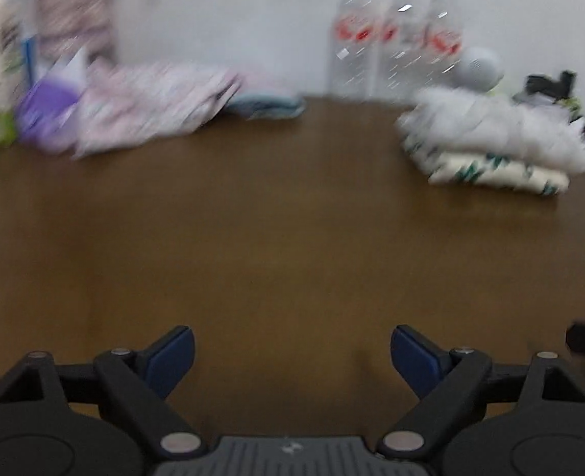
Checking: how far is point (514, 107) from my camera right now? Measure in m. around 0.324 m
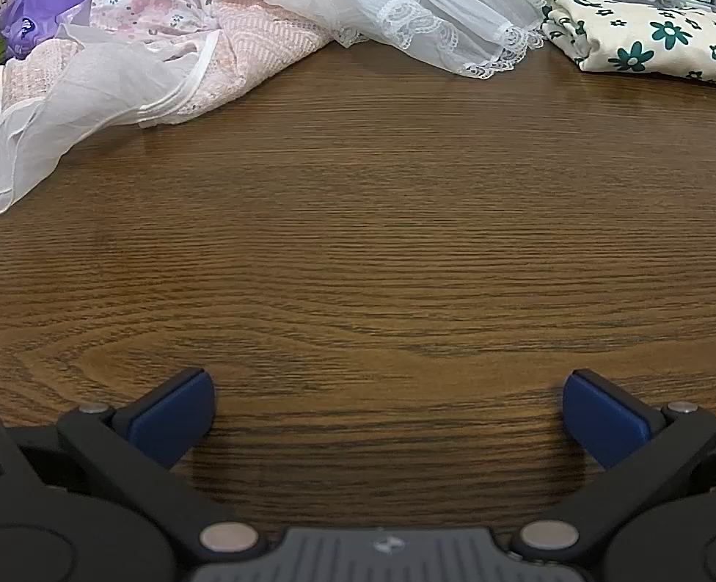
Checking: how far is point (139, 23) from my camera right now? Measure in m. around 0.397 m
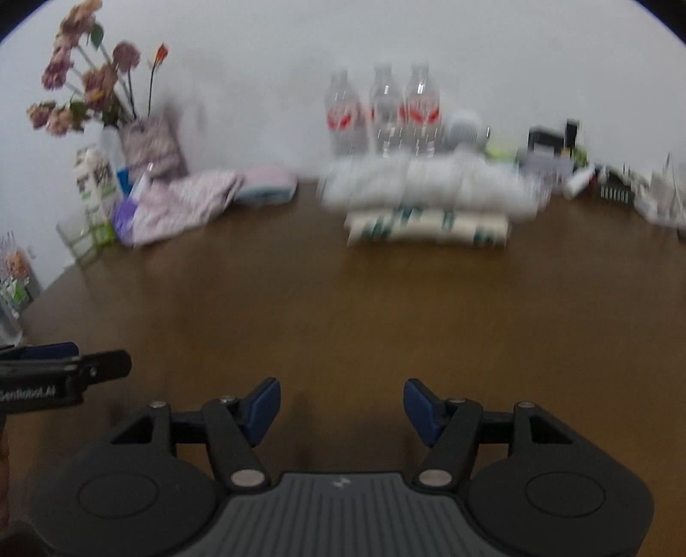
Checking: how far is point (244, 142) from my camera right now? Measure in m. around 0.602 m
